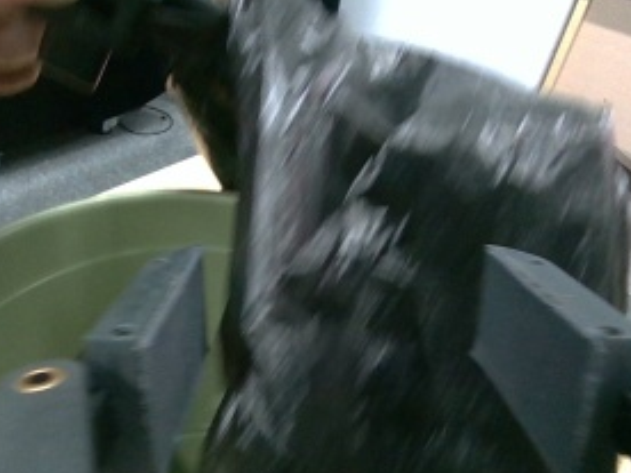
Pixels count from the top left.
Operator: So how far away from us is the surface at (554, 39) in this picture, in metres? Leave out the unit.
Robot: 1.31
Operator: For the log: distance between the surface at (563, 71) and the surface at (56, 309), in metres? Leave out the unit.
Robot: 1.44
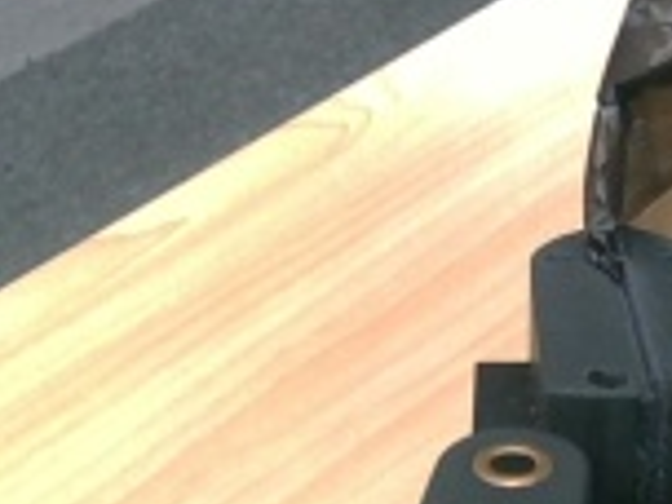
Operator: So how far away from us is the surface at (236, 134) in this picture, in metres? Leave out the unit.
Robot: 1.25
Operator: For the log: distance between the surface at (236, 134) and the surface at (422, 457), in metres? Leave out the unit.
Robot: 1.00
